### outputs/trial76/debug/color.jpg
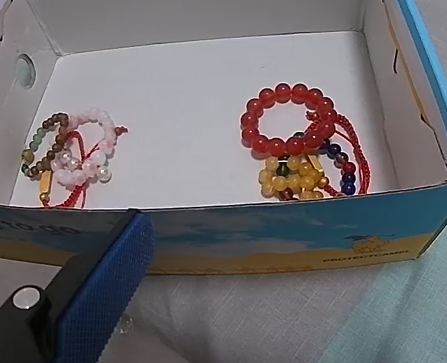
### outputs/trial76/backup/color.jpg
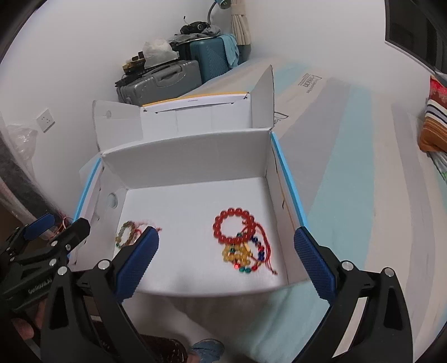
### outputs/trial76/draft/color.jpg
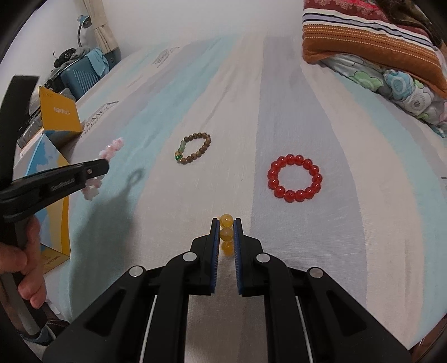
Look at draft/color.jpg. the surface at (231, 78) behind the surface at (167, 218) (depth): 24 centimeters
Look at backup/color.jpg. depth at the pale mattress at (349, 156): 40 centimeters
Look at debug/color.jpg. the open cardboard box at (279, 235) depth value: 19 centimeters
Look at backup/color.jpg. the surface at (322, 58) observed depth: 78 centimeters
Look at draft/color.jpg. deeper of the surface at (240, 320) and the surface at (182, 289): the surface at (240, 320)
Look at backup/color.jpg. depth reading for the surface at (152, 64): 68 centimeters
